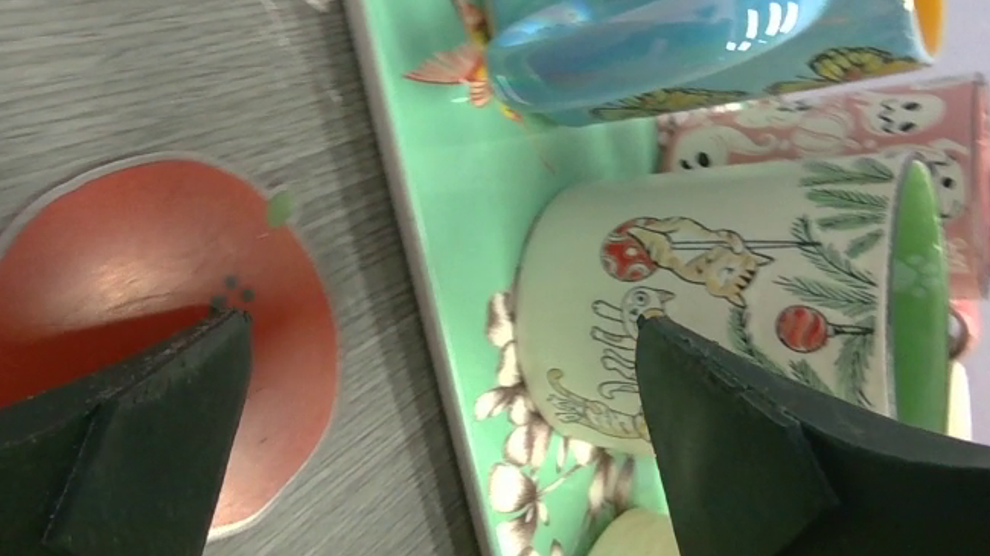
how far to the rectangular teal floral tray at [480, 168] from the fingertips 8 centimetres.
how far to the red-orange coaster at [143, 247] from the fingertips 7 centimetres.
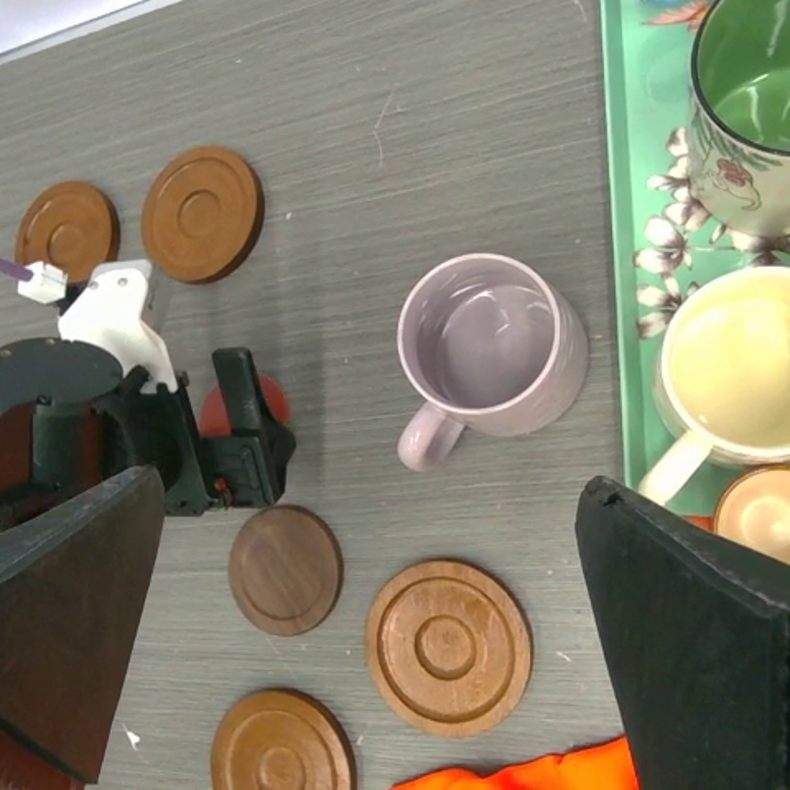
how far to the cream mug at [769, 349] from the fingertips 34 centimetres.
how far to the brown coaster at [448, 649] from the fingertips 34 centimetres.
